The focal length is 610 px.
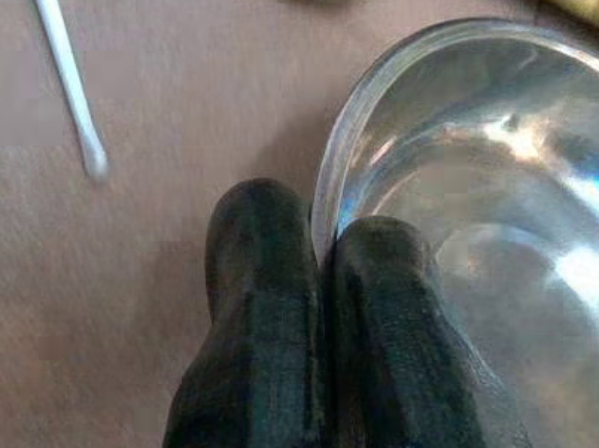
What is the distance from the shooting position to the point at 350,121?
121 millimetres

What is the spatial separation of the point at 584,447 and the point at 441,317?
4.91 inches

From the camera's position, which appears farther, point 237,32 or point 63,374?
point 237,32

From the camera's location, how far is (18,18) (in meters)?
0.167

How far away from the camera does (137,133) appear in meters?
0.165

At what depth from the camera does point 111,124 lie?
163 mm

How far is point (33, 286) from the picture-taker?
13.0 centimetres

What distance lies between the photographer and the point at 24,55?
162mm

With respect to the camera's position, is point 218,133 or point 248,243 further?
point 218,133

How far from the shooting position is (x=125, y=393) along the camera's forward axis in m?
0.127

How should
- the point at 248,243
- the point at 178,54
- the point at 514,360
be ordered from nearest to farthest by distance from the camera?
the point at 248,243 < the point at 514,360 < the point at 178,54

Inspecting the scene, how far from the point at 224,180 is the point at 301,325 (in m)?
0.109

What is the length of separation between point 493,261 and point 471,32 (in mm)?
66

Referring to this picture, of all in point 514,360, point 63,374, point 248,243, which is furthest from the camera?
point 514,360

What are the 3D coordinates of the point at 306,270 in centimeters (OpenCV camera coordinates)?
(0.1, 0.6, 7.5)

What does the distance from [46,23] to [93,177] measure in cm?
5.4

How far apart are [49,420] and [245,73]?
12.2 centimetres

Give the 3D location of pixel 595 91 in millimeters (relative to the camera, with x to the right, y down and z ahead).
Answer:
(86, -39, 177)

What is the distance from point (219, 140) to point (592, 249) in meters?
0.121

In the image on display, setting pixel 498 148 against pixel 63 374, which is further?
pixel 498 148

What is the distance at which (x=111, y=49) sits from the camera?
17.7 centimetres

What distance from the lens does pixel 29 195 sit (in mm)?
141

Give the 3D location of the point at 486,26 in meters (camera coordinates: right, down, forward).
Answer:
(0.049, -0.052, 0.157)
